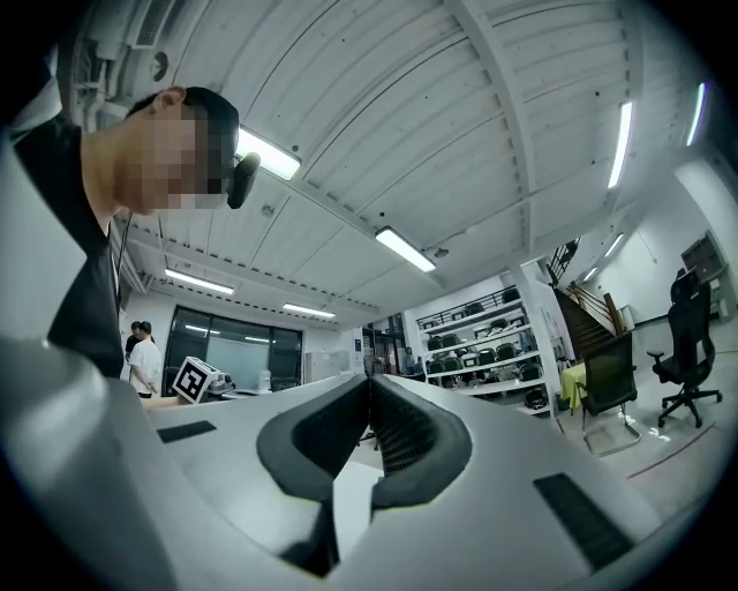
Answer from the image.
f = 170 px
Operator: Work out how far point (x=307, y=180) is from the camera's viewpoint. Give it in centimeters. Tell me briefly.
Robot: The range from the camera to point (x=307, y=180) is 153.5 centimeters.
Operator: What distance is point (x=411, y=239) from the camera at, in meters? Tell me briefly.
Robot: From the lens, point (x=411, y=239) is about 2.504 meters away.
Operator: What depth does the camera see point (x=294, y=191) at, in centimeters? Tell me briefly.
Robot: The camera is separated from point (x=294, y=191) by 137.1 centimeters.
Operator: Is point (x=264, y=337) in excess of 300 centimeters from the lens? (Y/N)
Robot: Y
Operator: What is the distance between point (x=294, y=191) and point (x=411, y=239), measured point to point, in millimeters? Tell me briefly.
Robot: Point (x=294, y=191) and point (x=411, y=239) are 1721 millimeters apart.
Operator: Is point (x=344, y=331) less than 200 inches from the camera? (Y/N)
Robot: N
